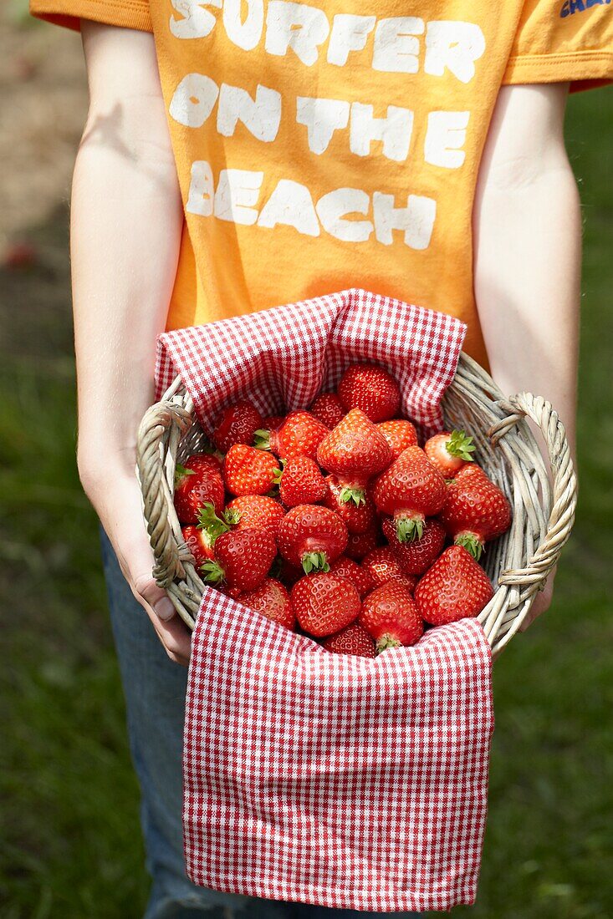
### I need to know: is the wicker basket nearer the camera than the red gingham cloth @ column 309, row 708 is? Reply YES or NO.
NO.

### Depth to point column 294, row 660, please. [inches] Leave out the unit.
31.2

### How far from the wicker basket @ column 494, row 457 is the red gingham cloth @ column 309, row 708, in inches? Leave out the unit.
8.7

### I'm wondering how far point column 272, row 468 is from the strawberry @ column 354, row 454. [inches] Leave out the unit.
2.3

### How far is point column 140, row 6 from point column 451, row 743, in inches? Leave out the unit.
17.7

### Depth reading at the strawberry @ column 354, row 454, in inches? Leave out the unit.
34.3

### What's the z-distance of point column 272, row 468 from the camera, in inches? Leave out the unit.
35.5

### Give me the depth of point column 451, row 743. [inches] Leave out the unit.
31.6

